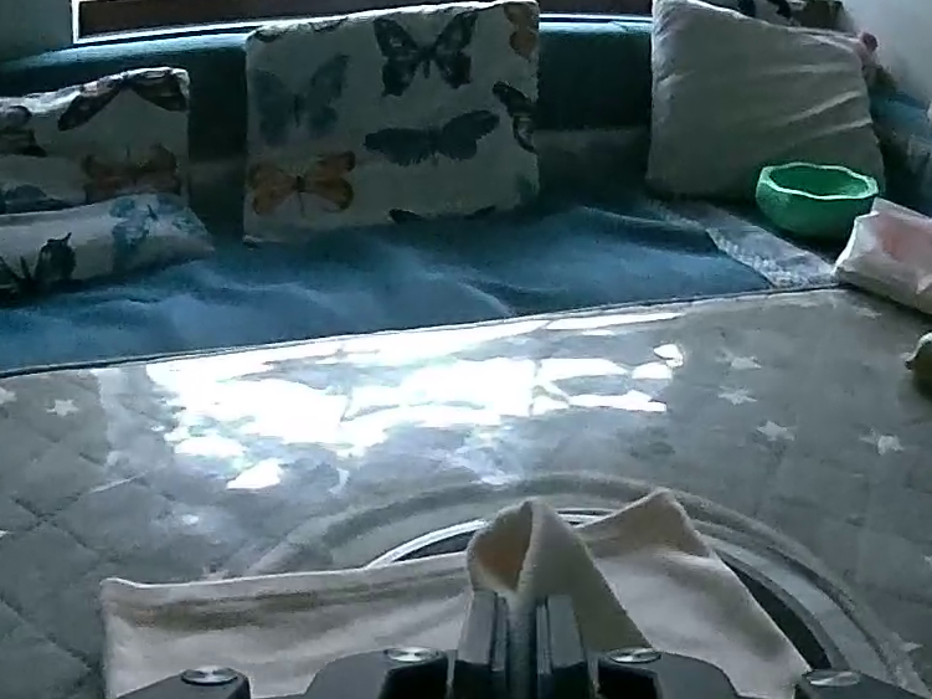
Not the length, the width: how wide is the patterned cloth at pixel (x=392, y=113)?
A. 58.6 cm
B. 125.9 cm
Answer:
A.
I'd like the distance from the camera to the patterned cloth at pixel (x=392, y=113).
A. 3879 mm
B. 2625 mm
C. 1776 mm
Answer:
C.
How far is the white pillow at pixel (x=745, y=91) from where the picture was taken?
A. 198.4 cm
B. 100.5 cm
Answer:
A.
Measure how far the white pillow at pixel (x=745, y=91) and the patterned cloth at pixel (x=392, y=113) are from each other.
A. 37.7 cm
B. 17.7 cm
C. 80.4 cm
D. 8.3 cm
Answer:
C.
